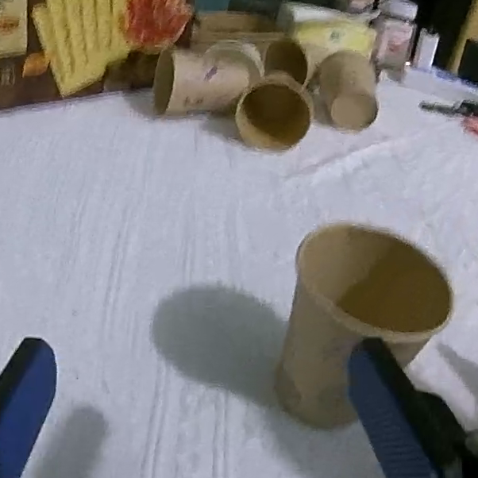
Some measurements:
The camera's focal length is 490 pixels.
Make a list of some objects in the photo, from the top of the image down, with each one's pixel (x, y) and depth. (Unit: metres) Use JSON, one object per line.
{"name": "brown food box", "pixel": [209, 28], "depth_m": 0.643}
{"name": "brown paper cup", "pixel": [286, 56], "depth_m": 0.564}
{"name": "brown paper cup", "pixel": [347, 80], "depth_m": 0.500}
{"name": "brown paper cup", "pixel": [185, 82], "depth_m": 0.458}
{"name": "brown paper cup", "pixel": [275, 113], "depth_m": 0.469}
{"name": "brown paper cup", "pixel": [355, 283], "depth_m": 0.237}

